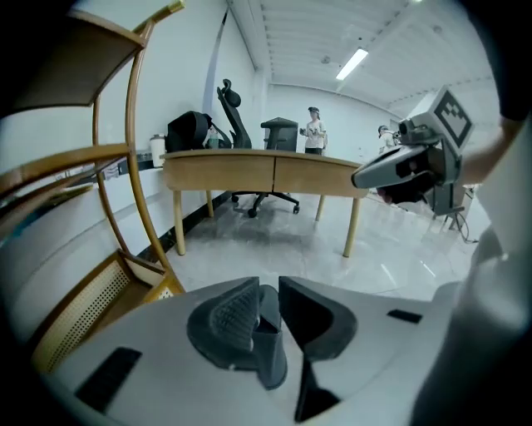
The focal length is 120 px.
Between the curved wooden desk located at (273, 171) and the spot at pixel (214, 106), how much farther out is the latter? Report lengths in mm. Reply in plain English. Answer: Roughly 579 millimeters farther from the camera.
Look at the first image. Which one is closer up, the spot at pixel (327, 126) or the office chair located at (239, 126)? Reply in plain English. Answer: the office chair located at (239, 126)
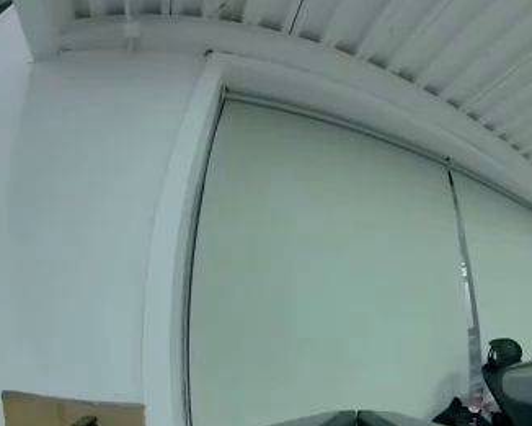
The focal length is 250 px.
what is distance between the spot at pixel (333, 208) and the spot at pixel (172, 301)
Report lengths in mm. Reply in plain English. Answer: It's about 914 millimeters.
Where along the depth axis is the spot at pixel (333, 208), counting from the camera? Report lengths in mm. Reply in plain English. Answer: 1346 millimeters from the camera.
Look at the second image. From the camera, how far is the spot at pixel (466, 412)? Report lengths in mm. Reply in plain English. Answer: Estimated at 682 millimeters.
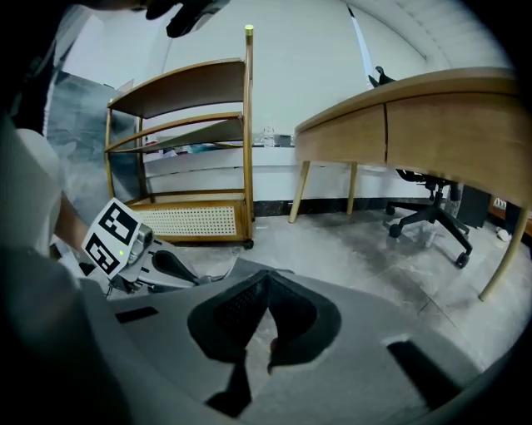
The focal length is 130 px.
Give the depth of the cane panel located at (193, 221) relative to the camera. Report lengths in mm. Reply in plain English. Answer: Estimated at 390 millimeters.
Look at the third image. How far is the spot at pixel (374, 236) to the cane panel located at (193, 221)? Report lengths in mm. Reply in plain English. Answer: ~756 millimeters
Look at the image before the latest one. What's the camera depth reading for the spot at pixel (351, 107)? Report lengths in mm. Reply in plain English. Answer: The spot at pixel (351, 107) sits about 1607 millimeters away.
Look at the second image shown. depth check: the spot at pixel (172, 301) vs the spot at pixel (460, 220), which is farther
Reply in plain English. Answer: The spot at pixel (460, 220) is further away.
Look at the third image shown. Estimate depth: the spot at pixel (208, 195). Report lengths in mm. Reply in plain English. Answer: The spot at pixel (208, 195) sits about 639 millimeters away.
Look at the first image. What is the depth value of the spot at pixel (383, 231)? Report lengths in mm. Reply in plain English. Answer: The spot at pixel (383, 231) sits about 820 millimeters away.
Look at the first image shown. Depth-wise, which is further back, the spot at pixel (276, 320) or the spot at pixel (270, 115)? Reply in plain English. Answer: The farther one is the spot at pixel (270, 115).
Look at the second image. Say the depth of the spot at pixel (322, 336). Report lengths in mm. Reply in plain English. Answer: 1001 millimeters from the camera.
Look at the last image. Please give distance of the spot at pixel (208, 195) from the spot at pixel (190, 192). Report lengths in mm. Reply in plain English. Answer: Best guess: 106 millimeters.
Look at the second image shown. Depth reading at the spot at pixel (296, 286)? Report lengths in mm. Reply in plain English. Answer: Looks like 1105 millimeters.
